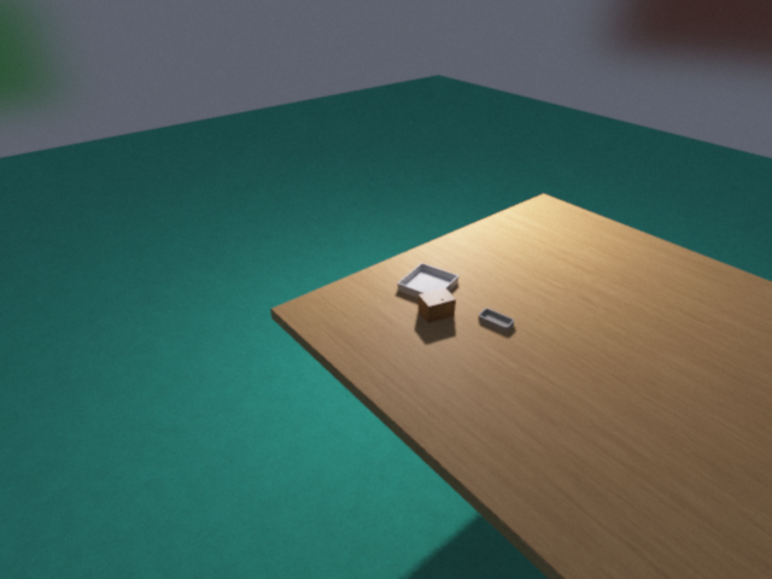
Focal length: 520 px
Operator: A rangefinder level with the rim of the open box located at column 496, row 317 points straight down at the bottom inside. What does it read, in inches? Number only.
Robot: 0.4
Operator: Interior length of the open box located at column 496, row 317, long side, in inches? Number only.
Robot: 2.6
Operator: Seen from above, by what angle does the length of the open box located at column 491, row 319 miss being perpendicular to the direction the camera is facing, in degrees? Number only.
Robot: 38
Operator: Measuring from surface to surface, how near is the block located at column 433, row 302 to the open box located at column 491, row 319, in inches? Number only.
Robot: 2.1
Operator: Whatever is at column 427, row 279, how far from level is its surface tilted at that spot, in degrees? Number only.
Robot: 1
